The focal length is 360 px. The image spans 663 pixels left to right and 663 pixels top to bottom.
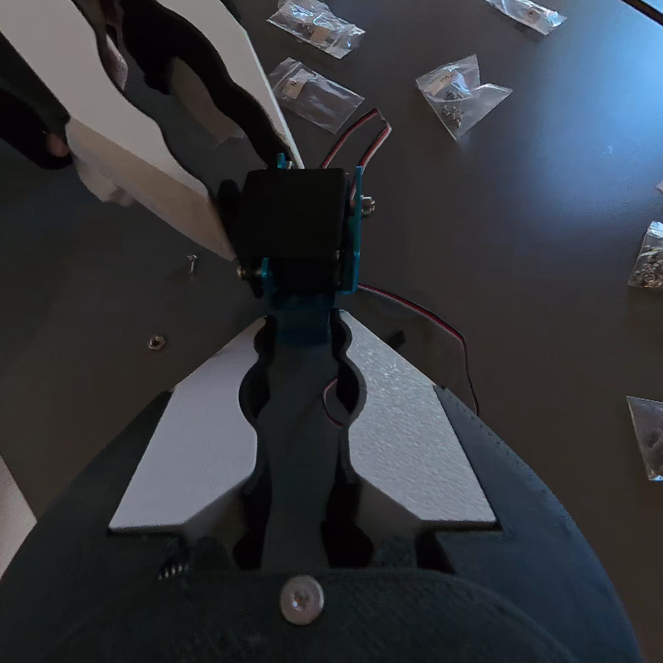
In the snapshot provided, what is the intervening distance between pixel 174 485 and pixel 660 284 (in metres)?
0.271

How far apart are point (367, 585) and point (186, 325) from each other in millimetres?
145

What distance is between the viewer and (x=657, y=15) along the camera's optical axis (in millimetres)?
374

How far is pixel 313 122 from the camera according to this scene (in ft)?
0.786

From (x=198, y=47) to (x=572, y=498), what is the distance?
0.793 ft

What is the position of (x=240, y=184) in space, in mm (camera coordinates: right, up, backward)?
(-54, 83, -210)

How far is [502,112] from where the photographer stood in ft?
0.897

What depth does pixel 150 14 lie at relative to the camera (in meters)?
0.132

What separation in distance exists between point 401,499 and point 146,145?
5.07 inches

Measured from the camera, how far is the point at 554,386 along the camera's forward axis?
0.615ft

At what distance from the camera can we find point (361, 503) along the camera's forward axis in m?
0.070

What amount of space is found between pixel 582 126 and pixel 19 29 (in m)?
0.327

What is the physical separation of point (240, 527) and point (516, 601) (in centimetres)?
4.8

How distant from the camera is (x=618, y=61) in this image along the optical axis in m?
0.325

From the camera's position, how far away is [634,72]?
32.1 centimetres

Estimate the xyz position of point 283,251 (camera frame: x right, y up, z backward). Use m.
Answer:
(-0.017, 0.026, -0.123)

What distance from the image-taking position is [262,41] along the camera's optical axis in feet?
0.869

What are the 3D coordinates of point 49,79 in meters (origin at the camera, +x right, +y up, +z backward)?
(-0.084, 0.074, -0.105)
